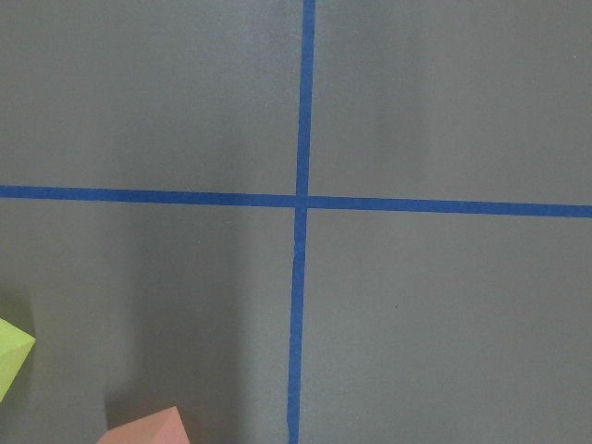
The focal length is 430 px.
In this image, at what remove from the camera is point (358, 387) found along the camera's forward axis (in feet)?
1.159

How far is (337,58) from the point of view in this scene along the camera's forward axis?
35.0cm

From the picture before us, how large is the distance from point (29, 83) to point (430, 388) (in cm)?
41.4

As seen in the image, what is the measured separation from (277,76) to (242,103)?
36 millimetres

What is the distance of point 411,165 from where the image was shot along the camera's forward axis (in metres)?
0.352

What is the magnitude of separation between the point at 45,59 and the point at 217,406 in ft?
1.037

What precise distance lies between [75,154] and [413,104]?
0.918 ft

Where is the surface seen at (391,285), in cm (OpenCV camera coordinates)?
(7.9, 5.4, 35.3)

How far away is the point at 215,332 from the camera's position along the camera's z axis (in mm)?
351

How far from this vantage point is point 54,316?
0.348 meters

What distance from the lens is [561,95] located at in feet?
1.161

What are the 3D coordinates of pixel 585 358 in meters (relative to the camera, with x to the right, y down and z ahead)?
(0.243, 0.116, 0.357)

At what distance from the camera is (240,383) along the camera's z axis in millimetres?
351

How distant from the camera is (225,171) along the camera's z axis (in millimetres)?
349

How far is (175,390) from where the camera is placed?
0.350 metres

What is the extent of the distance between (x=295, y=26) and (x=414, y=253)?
8.31 inches

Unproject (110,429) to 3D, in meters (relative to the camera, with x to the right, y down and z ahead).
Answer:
(-0.152, 0.172, 0.349)

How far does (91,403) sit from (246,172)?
22.9 centimetres
